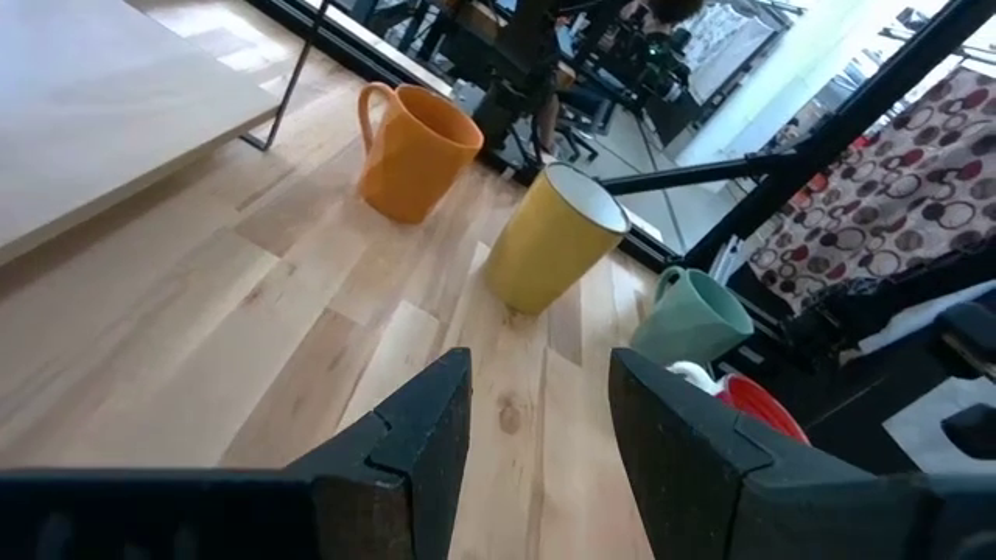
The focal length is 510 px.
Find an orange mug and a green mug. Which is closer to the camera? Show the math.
Orange mug: pixel (427, 142), depth ≈ 41.3 cm
Green mug: pixel (696, 325), depth ≈ 49.4 cm
Depths: 41.3 < 49.4
Answer: orange mug
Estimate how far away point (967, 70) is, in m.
2.369
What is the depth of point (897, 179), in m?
2.460
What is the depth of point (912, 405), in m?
2.122
